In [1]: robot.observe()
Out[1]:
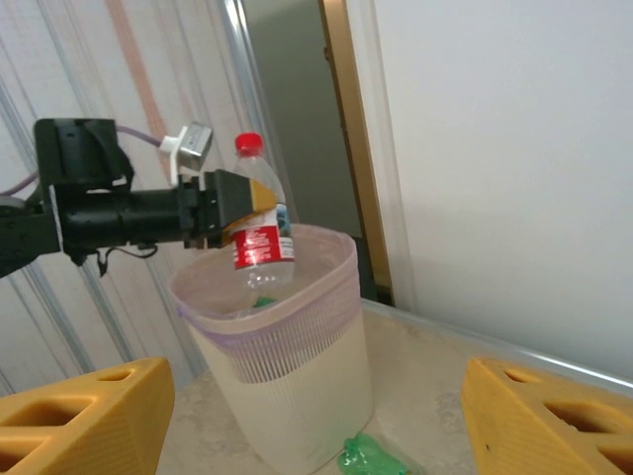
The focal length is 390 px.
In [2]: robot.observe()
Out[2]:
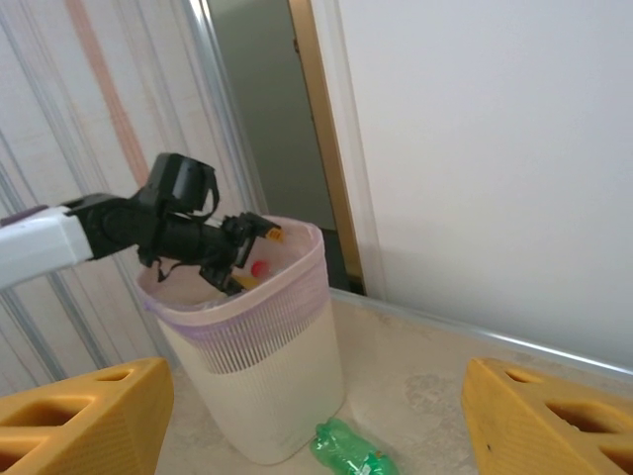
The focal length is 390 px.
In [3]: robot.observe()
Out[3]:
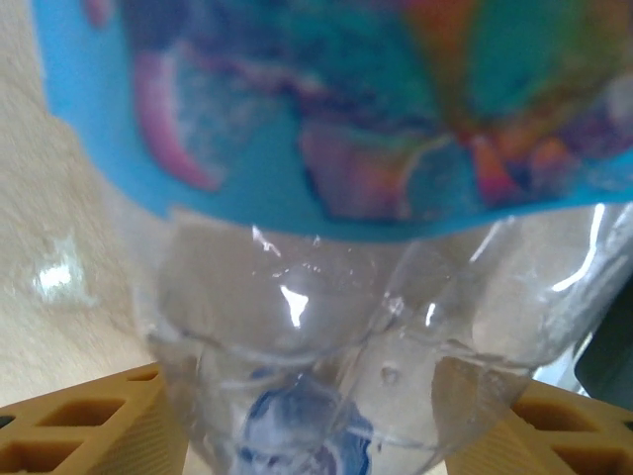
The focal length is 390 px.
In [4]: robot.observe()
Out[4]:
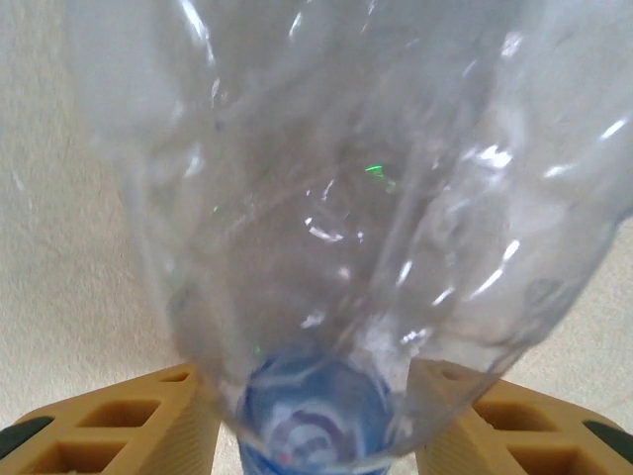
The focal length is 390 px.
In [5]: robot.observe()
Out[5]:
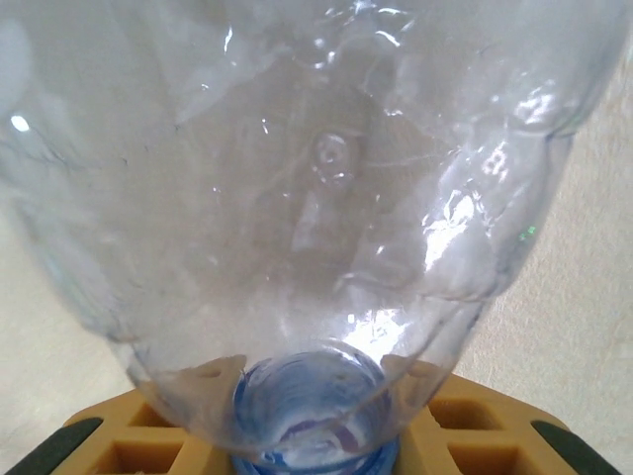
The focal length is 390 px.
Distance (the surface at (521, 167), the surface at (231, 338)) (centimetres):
8.9
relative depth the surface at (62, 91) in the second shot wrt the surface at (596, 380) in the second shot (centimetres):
9.3
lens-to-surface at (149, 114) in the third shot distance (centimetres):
7.1
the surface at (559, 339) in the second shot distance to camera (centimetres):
71.9
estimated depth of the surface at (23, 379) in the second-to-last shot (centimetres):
9.6
